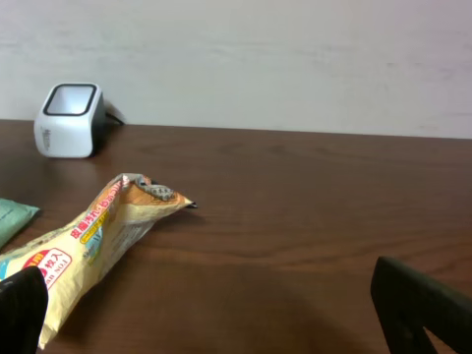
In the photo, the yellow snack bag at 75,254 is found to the left of the gripper.
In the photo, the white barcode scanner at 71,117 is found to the left of the gripper.
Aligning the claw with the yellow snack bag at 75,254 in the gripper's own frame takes 9.5 centimetres to the left and 7.9 centimetres down.
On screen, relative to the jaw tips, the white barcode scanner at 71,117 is higher.
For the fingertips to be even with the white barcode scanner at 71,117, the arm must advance 39.5 centimetres.
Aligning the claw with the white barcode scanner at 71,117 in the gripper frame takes 19.9 centimetres to the left and 4.7 centimetres down.
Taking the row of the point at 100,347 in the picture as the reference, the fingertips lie above it.
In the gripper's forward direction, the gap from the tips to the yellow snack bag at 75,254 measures 11.7 centimetres.
